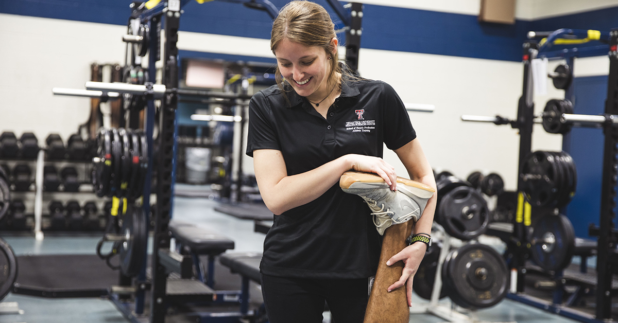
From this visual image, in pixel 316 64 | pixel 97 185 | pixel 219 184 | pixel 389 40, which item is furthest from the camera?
pixel 219 184

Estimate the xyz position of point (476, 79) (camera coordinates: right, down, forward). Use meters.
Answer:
(2.80, -1.38, 9.34)

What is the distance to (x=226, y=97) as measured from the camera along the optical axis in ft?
12.3

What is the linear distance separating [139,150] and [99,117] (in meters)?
3.73

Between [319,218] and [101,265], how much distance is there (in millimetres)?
4877

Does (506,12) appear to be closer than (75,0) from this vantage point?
No

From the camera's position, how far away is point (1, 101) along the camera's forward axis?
7.25 meters

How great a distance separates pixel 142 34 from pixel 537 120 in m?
7.28

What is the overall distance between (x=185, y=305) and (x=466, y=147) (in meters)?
6.21

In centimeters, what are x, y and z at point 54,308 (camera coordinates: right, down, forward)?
(-193, 112, 423)

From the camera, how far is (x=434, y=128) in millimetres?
9094

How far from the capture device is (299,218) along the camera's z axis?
4.44 ft

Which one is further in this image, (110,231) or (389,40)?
(389,40)

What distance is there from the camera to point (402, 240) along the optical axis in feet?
4.41

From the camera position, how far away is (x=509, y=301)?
5.29 meters

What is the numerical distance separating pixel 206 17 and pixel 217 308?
17.2 feet

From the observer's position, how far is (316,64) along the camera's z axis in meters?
1.31

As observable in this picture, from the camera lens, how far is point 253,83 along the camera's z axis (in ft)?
36.3

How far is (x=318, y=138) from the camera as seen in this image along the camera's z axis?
1.33m

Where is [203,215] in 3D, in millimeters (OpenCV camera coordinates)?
(-1816, 937, 9602)

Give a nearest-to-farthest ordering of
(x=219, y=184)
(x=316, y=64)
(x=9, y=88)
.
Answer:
(x=316, y=64)
(x=9, y=88)
(x=219, y=184)

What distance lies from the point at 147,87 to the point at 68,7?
16.5ft

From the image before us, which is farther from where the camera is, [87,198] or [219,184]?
[219,184]
